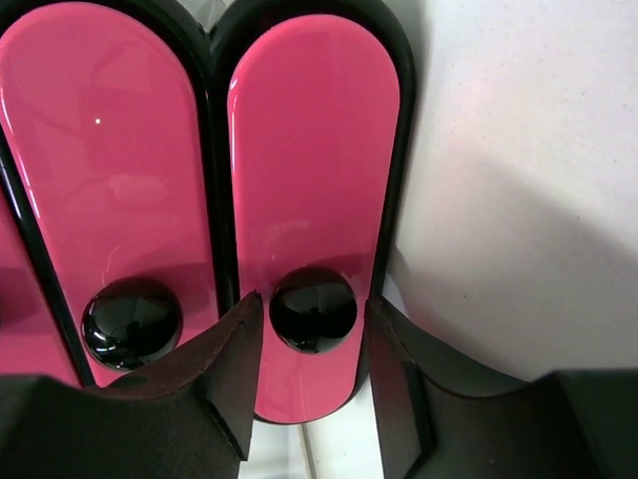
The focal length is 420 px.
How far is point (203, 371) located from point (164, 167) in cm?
6.8

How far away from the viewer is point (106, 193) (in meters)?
0.12

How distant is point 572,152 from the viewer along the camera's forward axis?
0.229ft

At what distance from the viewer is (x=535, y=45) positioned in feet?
0.25

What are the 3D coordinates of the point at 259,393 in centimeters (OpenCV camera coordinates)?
(-2.7, 6.9, 18.6)

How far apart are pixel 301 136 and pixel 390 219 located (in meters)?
0.05

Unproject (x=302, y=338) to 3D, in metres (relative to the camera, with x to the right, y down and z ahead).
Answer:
(-0.006, 0.034, 0.141)

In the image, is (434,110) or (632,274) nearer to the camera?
(632,274)

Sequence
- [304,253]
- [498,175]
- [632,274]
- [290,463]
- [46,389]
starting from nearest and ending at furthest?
[46,389] → [632,274] → [498,175] → [304,253] → [290,463]

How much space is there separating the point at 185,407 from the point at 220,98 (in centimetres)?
8.6

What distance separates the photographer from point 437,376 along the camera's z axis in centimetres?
7.4

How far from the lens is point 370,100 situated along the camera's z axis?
4.74 inches

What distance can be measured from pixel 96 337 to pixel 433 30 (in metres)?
0.14

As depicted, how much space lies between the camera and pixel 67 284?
0.14 metres

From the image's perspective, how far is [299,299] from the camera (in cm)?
13.9

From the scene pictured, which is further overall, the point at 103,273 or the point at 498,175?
the point at 103,273

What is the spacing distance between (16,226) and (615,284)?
0.15 meters

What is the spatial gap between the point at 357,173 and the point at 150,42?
0.07 m

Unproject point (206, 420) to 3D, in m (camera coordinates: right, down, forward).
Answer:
(-0.020, 0.032, 0.072)

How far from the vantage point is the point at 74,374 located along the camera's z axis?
0.17m

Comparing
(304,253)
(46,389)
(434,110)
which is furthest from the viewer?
(304,253)

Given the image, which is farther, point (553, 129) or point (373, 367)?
point (373, 367)

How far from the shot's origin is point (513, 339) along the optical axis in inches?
3.48
